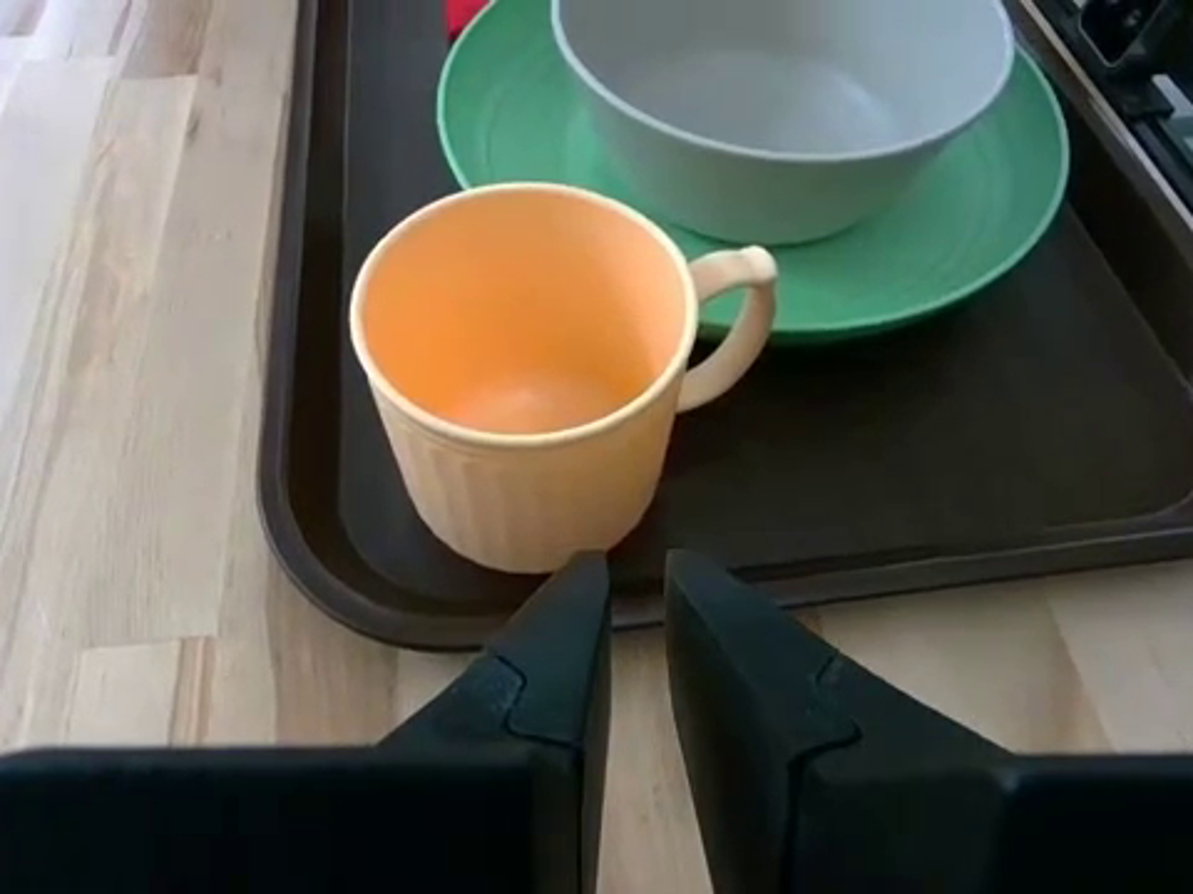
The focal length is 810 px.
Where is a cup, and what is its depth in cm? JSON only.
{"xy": [530, 294], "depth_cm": 24.1}
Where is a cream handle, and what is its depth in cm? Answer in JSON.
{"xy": [729, 269], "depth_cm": 22.0}
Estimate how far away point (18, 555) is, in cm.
26.0
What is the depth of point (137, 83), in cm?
39.6
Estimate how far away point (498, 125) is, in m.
0.337
